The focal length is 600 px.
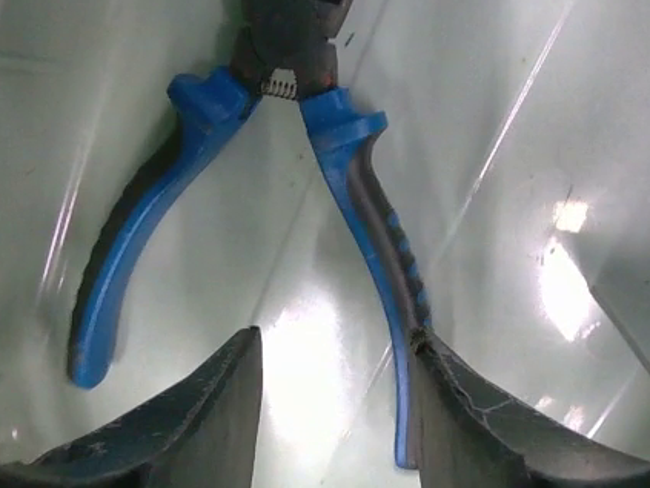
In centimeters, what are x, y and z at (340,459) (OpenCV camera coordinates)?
(0.5, 7.1, 19.5)

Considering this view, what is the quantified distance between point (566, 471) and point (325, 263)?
0.121 meters

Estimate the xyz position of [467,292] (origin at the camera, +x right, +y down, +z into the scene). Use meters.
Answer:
(0.041, 0.014, 0.171)

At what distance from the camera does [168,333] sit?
196mm

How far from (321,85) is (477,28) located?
0.042 meters

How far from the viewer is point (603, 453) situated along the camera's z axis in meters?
0.071

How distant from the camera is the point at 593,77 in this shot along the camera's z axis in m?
0.151

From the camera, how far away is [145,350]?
19.9 cm

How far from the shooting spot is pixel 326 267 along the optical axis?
0.179 m

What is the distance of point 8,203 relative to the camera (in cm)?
17.2

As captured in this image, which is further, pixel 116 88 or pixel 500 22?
pixel 116 88

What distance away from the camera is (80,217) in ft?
0.621

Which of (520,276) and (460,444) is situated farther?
(520,276)

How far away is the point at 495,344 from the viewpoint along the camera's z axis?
0.173 meters

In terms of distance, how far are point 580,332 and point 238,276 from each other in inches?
4.00

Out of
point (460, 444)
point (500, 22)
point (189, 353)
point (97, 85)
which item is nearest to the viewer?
point (460, 444)

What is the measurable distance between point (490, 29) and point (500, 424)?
0.107m

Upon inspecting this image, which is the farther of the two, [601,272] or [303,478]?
[303,478]

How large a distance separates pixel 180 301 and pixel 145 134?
0.053 metres

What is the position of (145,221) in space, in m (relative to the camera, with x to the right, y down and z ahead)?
(-0.051, -0.006, 0.172)

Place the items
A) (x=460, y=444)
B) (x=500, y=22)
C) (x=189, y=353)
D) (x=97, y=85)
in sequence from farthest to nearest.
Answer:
1. (x=189, y=353)
2. (x=97, y=85)
3. (x=500, y=22)
4. (x=460, y=444)

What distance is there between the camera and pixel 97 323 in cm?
18.3

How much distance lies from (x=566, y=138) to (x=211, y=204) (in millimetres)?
101
